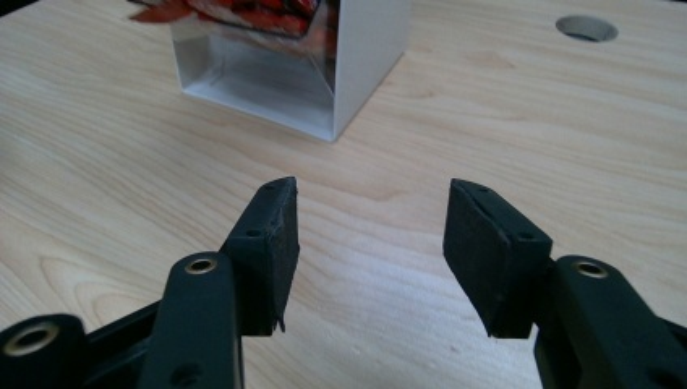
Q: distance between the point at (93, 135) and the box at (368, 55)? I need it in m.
As the crow flies, the point at (93, 135) to the box at (368, 55) is 0.202 meters.
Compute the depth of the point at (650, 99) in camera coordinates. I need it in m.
The distance from the camera to the point at (650, 99) comes out to 0.247 meters.
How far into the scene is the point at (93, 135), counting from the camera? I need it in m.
Seen from the camera, the point at (93, 135) lies at a depth of 0.249 meters.
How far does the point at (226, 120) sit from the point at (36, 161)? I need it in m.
The distance separating the point at (36, 161) and the point at (226, 120) is roughly 0.127 meters.
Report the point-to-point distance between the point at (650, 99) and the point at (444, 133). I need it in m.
The point at (650, 99) and the point at (444, 133) sit about 0.152 meters from each other.
